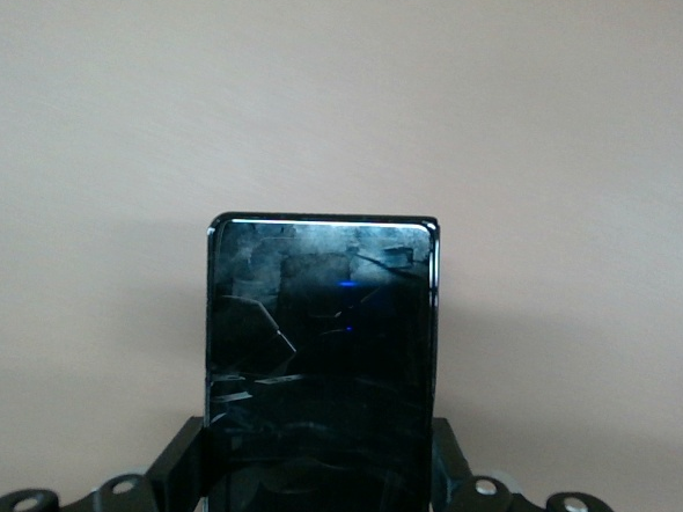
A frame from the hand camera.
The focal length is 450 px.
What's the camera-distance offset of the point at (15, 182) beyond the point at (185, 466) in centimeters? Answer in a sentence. The point at (15, 182) is more remote from the camera than the point at (185, 466) by 6.9 cm.
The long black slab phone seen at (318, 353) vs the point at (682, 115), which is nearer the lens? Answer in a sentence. Between the long black slab phone seen at (318, 353) and the point at (682, 115), the one that comes first in depth is the long black slab phone seen at (318, 353).
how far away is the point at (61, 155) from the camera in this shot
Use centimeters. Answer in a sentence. The z-distance from the camera to the point at (61, 155) is 20.0 cm.
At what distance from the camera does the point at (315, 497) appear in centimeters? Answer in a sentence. The z-distance from the camera to the point at (315, 497) is 12.8 cm.
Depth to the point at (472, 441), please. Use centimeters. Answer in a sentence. The point at (472, 441) lies at roughly 21.8 cm from the camera.
